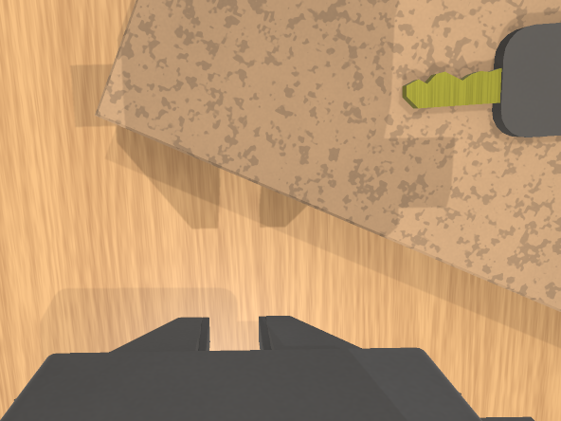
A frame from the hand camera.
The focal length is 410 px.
hand lined up w/ the box seen at 348,132 to within 3 centimetres? Reply YES or NO.
NO
The key seen at 535,81, relative to the gripper: left side or right side?
Right
What advance is still needed to bring the fingertips level with point 150,277? Round it. Don't use digits.
Three centimetres
Along the approach direction, how far is point 351,256 past the fingertips? Round it. Don't use digits.
Three centimetres
By how much, and which way, is point 150,277 off to the side of the gripper? Round it. Don't use digits.
Three centimetres to the left
